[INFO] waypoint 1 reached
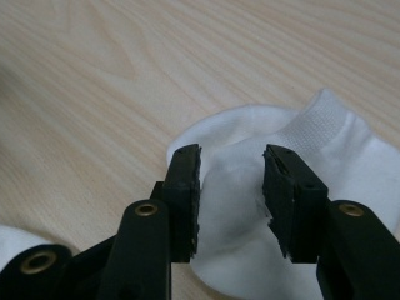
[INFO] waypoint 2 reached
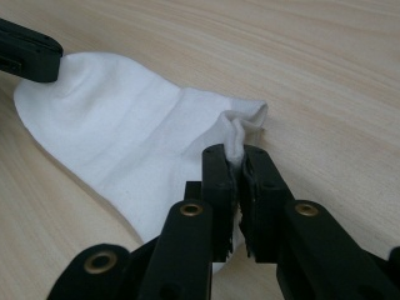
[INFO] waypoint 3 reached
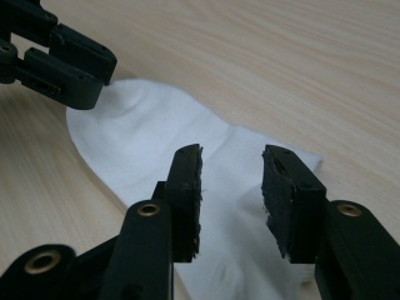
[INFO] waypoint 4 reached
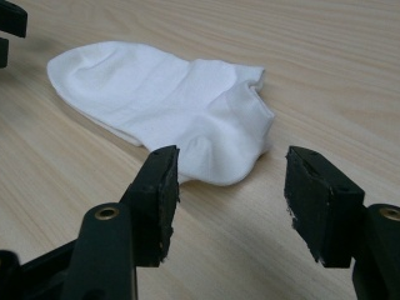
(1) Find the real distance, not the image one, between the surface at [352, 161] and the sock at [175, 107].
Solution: about 109 millimeters
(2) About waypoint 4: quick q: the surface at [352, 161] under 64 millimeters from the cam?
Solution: no
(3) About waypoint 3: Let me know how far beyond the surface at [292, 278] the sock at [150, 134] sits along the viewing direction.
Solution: about 84 millimeters
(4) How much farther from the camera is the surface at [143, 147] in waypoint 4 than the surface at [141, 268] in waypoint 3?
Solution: 123 millimeters
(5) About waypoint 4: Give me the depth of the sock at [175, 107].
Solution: about 177 millimeters
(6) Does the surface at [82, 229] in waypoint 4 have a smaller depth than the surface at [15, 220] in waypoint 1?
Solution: yes
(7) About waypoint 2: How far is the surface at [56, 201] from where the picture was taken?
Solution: about 165 millimeters
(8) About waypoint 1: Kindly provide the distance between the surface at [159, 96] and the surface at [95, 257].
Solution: about 103 millimeters
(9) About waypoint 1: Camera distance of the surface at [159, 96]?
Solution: about 150 millimeters
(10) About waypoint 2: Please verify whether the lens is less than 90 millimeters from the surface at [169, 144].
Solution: no
